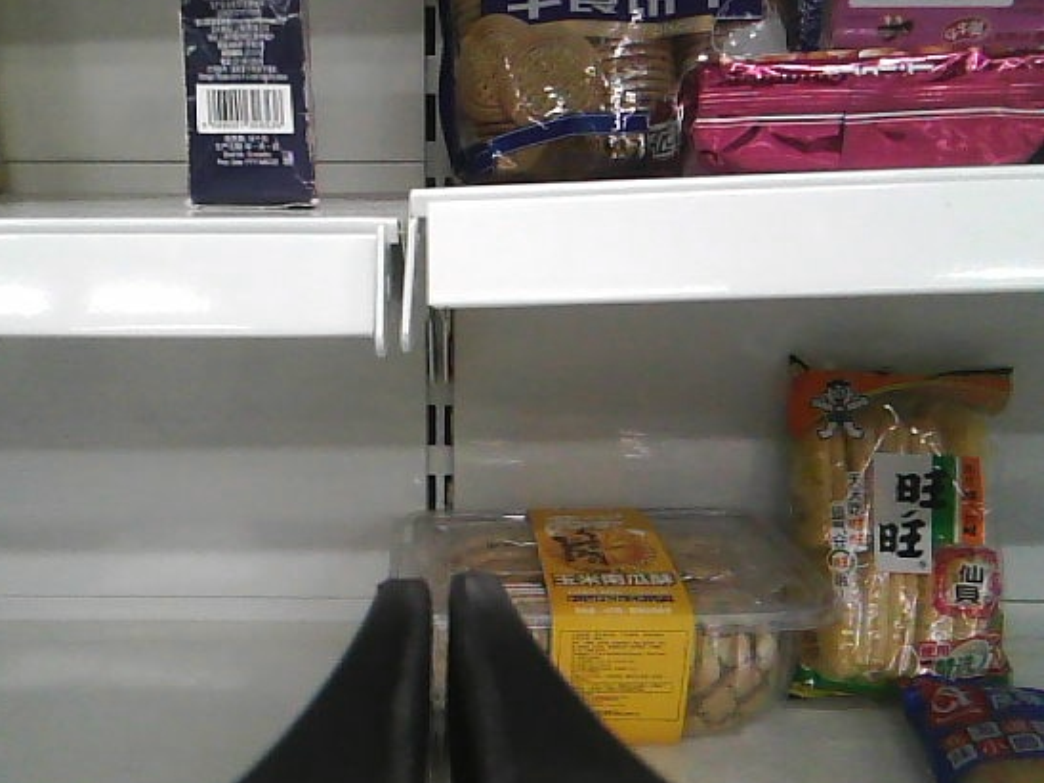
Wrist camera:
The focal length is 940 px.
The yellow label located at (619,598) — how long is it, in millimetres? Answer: 148
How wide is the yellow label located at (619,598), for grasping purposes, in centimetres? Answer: 7.4
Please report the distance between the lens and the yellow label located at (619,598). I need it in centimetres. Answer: 49.7
